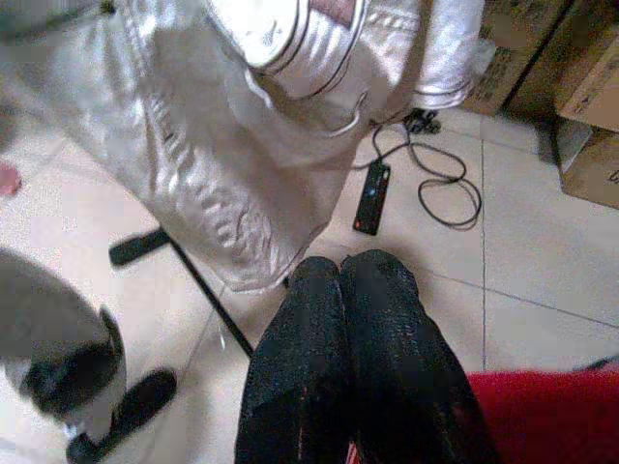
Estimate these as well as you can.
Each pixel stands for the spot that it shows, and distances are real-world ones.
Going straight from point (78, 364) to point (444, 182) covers 95 centimeters.
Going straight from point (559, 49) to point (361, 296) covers 130 centimeters.
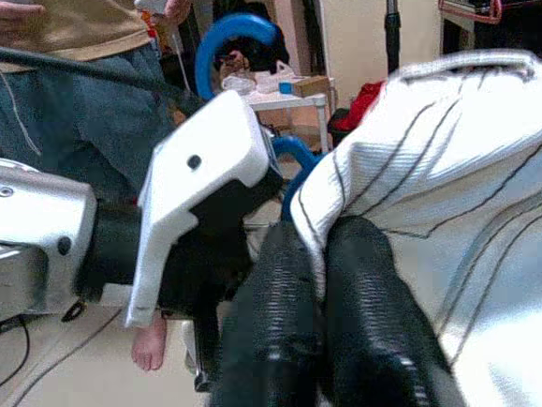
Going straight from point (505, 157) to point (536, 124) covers 1 centimeter.
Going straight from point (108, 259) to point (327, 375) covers 14 centimeters.
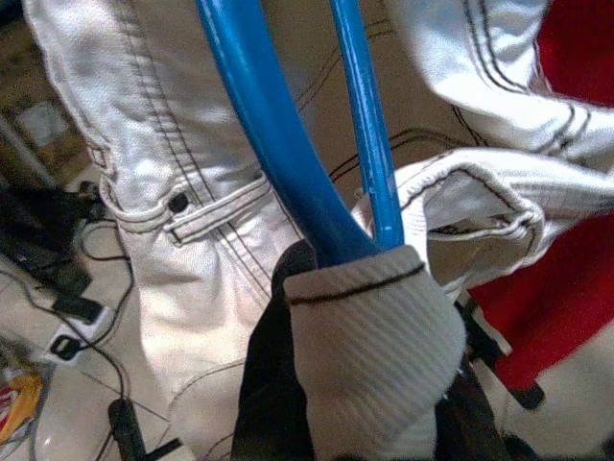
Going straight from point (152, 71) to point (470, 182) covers 9 centimeters.
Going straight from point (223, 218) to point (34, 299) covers 101 centimeters.
